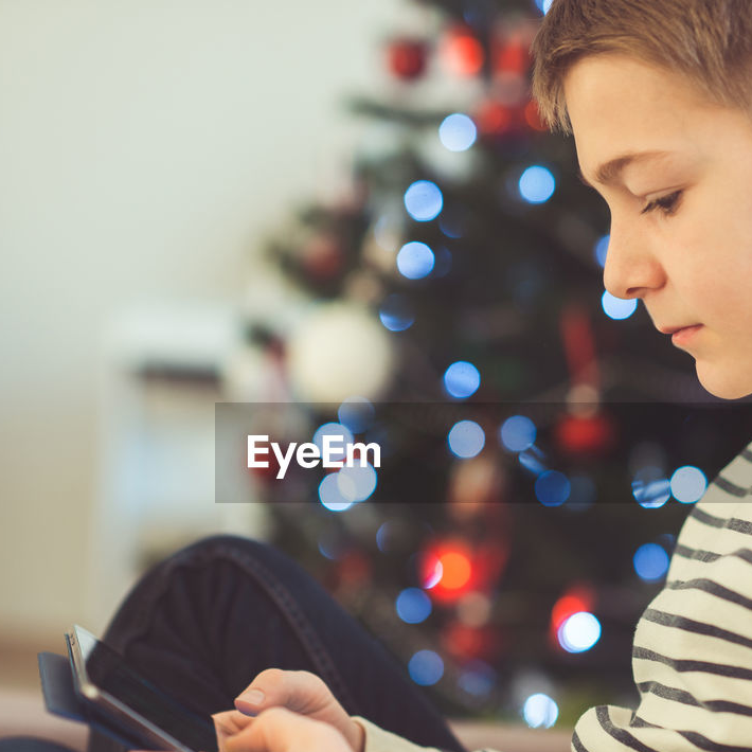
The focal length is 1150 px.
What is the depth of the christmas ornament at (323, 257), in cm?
187.2
